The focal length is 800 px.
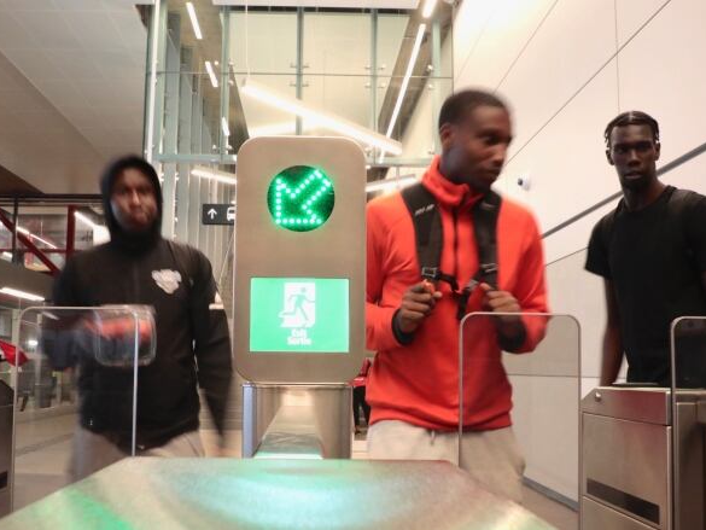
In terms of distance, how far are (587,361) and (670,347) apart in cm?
271

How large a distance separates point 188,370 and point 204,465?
162cm

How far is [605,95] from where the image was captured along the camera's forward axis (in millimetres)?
4840

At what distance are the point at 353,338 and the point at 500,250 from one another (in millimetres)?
373

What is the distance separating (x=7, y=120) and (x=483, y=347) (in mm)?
12107

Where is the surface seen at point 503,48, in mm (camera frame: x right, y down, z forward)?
(1384, -1985, 7364)

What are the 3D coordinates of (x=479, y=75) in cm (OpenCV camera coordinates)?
(134, -201, 847)

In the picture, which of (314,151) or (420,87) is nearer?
(314,151)

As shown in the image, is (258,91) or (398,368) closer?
(398,368)

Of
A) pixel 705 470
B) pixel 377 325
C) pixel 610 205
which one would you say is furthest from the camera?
pixel 610 205

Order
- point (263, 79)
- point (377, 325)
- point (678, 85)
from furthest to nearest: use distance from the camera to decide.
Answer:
1. point (263, 79)
2. point (678, 85)
3. point (377, 325)

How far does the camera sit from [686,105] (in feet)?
12.4

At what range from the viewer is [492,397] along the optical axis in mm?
1722

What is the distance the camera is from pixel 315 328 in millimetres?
1772

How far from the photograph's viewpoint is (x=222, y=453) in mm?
2309

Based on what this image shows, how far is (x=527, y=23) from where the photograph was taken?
21.3ft

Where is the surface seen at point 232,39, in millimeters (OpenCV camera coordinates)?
(-1515, -2832, 9925)

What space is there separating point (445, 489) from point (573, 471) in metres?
1.71

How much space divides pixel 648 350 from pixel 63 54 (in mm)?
9051

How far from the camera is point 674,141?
3929mm

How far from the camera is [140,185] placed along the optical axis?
93.3 inches

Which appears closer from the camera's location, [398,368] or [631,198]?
[398,368]

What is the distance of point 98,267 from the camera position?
224 centimetres
